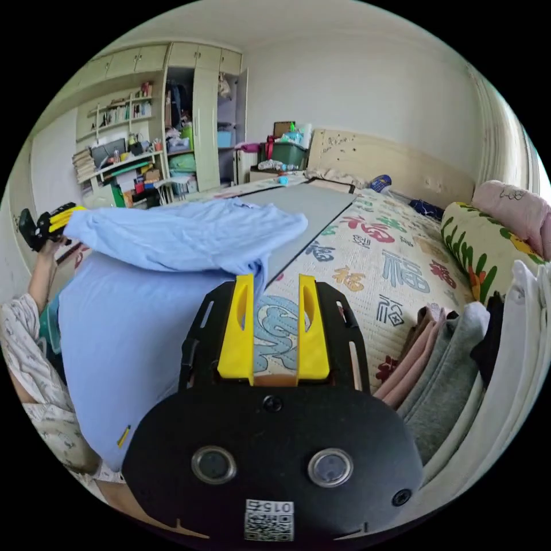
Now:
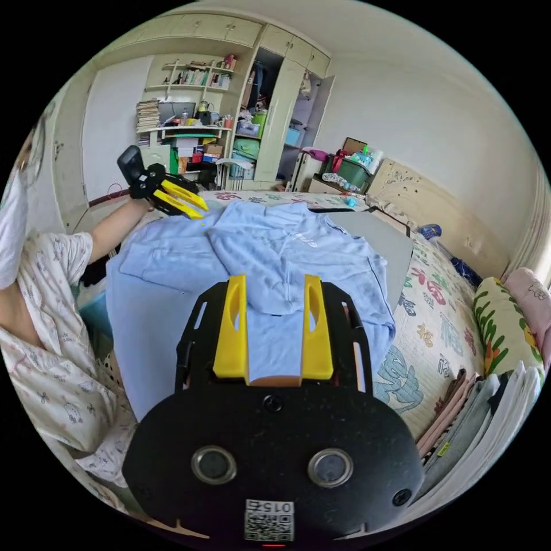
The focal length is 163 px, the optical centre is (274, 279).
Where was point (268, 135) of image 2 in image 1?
[199, 145]
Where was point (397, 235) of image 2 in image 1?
[335, 195]
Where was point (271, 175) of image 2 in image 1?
[215, 181]
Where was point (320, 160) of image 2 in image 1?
[254, 152]
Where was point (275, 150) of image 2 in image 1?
[211, 157]
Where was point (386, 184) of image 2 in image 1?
[323, 153]
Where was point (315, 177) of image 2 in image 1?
[252, 169]
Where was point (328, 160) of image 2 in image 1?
[261, 149]
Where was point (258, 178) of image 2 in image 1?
[203, 188]
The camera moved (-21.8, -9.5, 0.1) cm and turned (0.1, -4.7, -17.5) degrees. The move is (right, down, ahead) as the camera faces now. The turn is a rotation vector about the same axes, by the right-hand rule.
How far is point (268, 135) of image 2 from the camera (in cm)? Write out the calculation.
Same point in image 1: (199, 145)
Lens distortion: too large to triangulate
Depth ≈ 182.2 cm
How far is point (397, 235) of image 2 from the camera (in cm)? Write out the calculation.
Same point in image 1: (335, 195)
Lens distortion: too large to triangulate
Depth ≈ 86.9 cm
